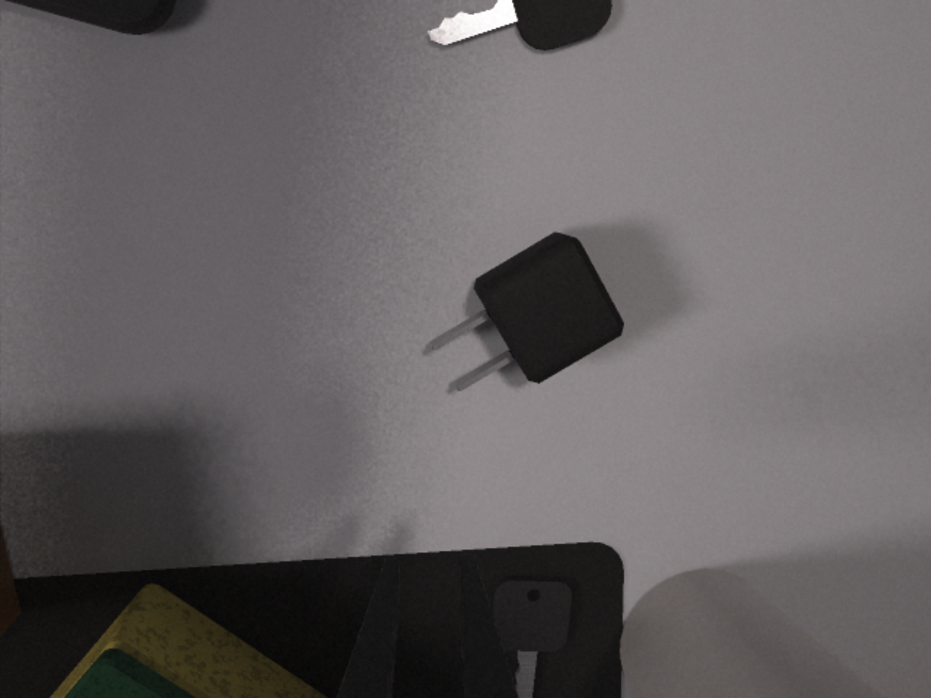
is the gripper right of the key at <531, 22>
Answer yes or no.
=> no
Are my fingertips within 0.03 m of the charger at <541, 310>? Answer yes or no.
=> no
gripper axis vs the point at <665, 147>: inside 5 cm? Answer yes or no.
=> no
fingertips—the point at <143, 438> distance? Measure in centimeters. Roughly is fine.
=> 11 cm from the fingertips.
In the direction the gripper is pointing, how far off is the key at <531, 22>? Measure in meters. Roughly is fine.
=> It's 0.07 m.
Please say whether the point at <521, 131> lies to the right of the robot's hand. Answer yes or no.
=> yes
